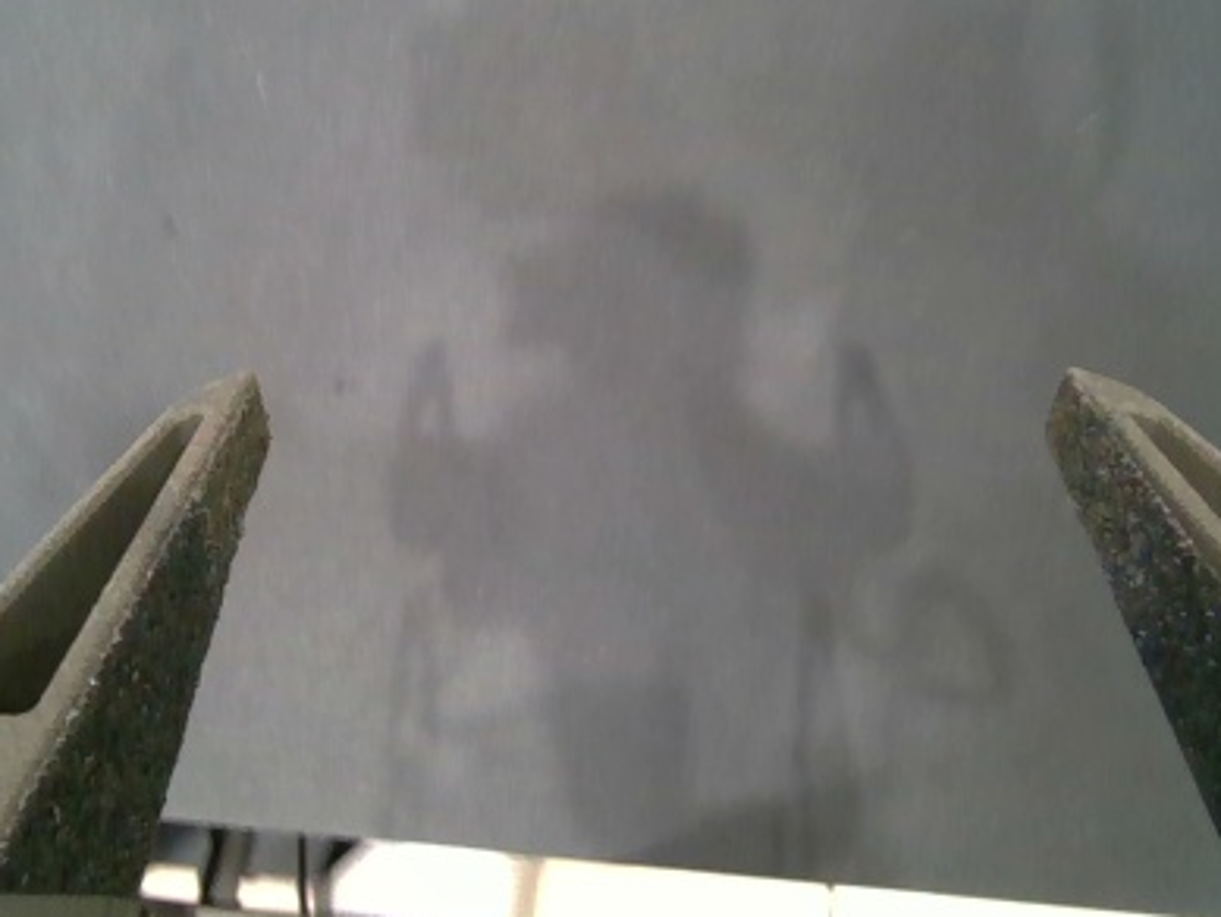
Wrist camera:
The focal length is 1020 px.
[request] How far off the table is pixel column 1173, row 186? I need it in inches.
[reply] Its height is 0.0 inches.
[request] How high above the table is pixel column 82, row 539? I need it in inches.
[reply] Its height is 6.6 inches.
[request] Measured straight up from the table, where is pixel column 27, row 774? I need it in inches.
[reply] It's 7.6 inches up.
